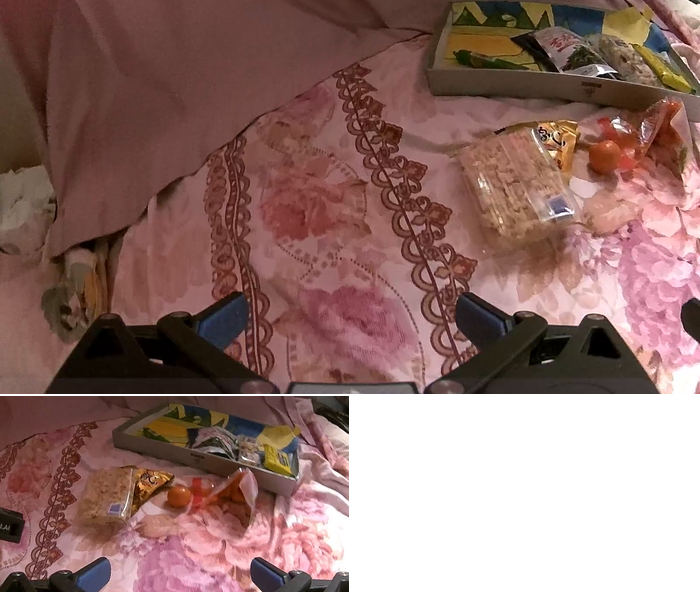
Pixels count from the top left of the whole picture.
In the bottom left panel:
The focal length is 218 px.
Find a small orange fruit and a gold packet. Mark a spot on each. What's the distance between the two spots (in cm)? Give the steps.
Small orange fruit: pixel (178, 496), depth: about 30.6 cm
Gold packet: pixel (151, 481), depth: about 32.9 cm
Offset in the image plane: about 4.8 cm
Depth offset = 32.9 - 30.6 = 2.3 cm
Straight-line distance = sqrt(offset in the image plane^2 + depth offset^2) = sqrt(4.8^2 + 2.3^2) = 5.3 cm
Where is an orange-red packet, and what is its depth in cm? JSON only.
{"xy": [233, 492], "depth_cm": 30.7}
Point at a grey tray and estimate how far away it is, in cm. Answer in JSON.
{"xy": [154, 451], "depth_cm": 38.4}
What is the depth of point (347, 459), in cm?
40.7
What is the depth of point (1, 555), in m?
0.197
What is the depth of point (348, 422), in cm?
51.7
